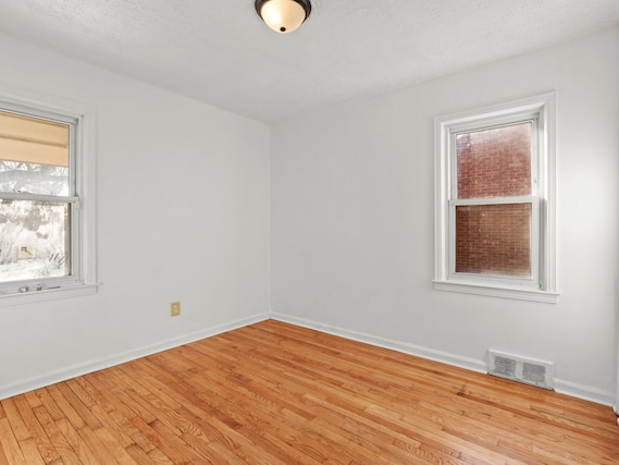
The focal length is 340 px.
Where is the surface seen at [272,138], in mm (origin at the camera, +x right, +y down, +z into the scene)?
(-491, -1226, 4423)

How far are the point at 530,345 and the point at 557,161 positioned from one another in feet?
4.60

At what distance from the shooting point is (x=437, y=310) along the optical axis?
10.2 feet

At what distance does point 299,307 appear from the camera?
4154 millimetres

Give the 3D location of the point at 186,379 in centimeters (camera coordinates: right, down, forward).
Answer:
(-98, 117, 266)

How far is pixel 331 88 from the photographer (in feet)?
10.9

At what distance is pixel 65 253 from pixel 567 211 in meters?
3.91

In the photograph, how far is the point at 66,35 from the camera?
2360 millimetres

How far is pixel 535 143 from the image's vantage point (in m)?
2.73

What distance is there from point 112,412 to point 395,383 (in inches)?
78.8

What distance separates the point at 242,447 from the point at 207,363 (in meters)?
1.24

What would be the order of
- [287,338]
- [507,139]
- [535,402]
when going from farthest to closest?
[287,338]
[507,139]
[535,402]

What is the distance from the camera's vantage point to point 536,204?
8.83 ft

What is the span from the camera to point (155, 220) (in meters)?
3.25

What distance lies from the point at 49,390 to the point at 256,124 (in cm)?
338

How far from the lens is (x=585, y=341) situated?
244 cm

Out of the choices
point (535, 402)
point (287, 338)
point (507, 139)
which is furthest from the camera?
point (287, 338)

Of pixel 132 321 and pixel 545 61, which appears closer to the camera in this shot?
pixel 545 61

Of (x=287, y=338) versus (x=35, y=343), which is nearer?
(x=35, y=343)

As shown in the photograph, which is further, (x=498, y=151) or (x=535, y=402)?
(x=498, y=151)

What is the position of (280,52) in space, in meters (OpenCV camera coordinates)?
(-0.23, -1.40, 2.64)

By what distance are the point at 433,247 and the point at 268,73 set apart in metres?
2.16

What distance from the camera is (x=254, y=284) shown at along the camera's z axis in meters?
4.28
